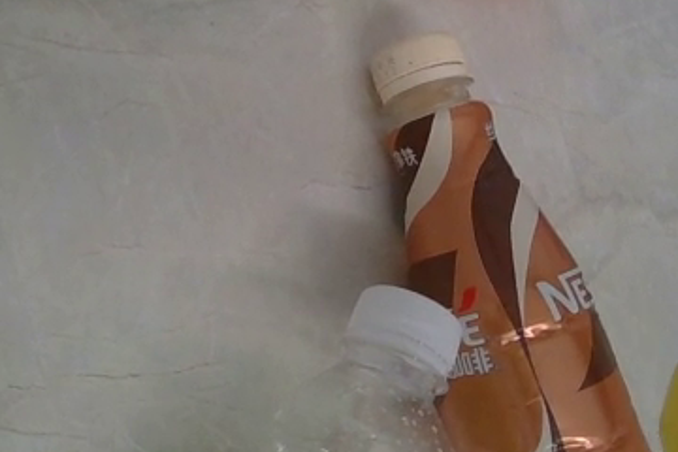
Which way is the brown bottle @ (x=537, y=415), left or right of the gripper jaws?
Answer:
Right.
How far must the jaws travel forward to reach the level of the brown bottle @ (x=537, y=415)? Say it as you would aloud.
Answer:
Three inches.
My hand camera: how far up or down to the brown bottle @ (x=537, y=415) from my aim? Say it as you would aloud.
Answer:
Four inches down.
